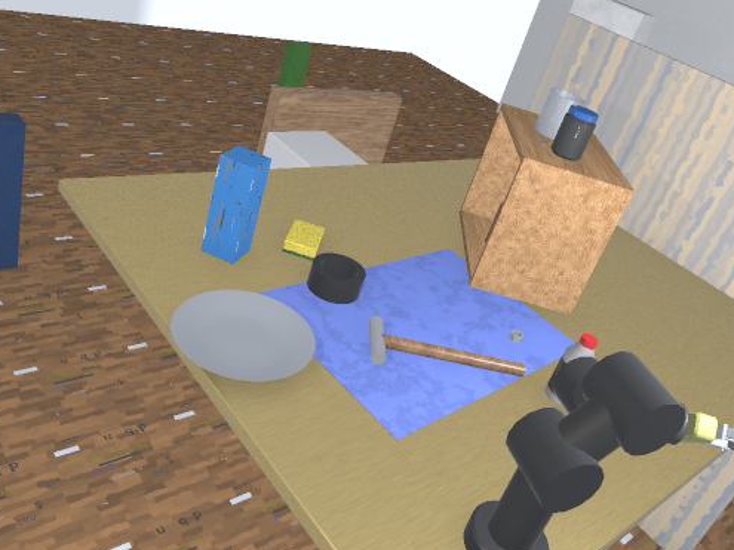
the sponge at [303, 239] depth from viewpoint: 4.8 feet.
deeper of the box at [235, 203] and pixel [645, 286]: Pixel [645, 286].
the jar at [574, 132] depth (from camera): 4.7 feet.
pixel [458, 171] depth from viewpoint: 7.1 feet.
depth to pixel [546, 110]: 5.1 feet.
